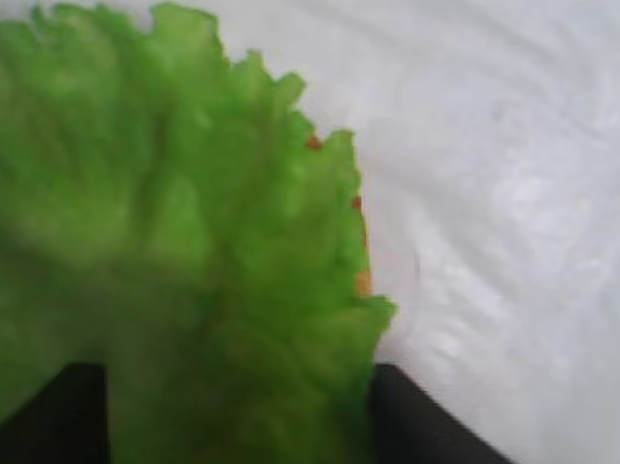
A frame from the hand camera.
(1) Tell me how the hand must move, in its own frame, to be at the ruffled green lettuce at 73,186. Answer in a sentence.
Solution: The arm brings its fingertips to the ruffled green lettuce at 73,186 by translating the gripper 2.8 cm to the left, 3.0 cm up and 2.1 cm forward.
